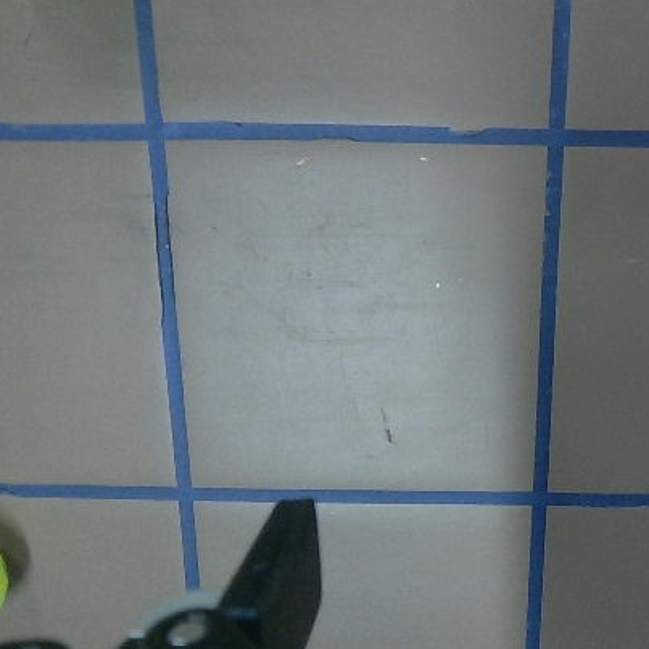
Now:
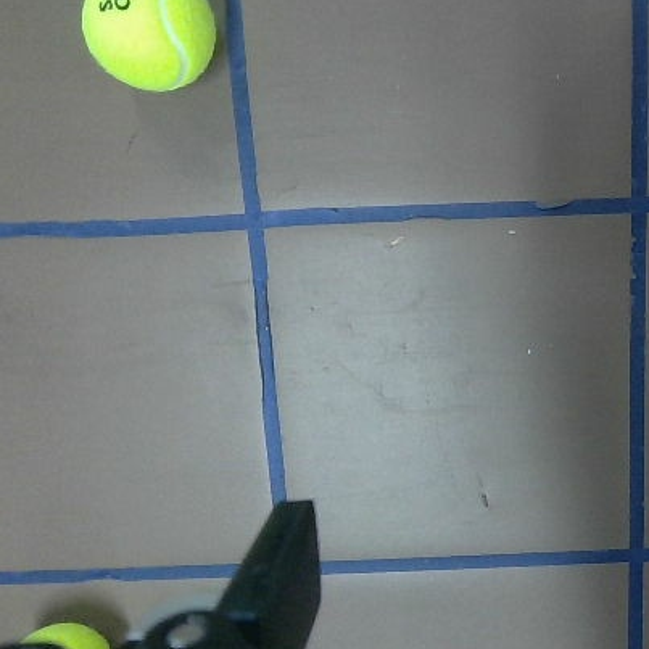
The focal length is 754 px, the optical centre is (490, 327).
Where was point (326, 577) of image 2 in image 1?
[225, 504]
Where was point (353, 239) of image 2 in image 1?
[257, 157]
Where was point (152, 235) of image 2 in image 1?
[48, 142]
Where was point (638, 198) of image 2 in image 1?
[555, 131]
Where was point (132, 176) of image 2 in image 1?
[27, 77]
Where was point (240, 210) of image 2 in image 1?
[140, 119]
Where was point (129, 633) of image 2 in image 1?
[25, 550]
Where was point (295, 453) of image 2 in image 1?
[195, 376]
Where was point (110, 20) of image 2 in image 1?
out of view
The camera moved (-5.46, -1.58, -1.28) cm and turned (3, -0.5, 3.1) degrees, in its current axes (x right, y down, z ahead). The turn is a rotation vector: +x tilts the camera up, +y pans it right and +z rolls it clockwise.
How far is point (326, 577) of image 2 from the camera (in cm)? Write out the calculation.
In image 1: (225, 504)
Lens distortion: small
Corrected for the turn = (225, 504) rotated by (-3, 0.5, -3.1) degrees = (240, 560)
Parallax in x = 240 - 326 = -86 px
Pixels from centre = 240 - 490 = -250 px
Depth = (focal length * move right - pixels from centre * move ahead) / parallax = (754 * (-5.46) - (-250) * (-1.28)) / (-86) = (-4116.84 - 320) / (-86) = -4436.84 / (-86) = 51.6 cm
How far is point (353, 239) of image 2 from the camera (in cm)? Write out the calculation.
In image 1: (257, 157)
Lens distortion: small
Corrected for the turn = (257, 157) rotated by (-3, 0.5, -3.1) degrees = (259, 211)
Parallax in x = 259 - 353 = -94 px
Pixels from centre = 259 - 490 = -231 px
Depth = (focal length * move right - pixels from centre * move ahead) / parallax = (754 * (-5.46) - (-231) * (-1.28)) / (-94) = (-4116.84 - 295.68) / (-94) = -4412.52 / (-94) = 46.9 cm
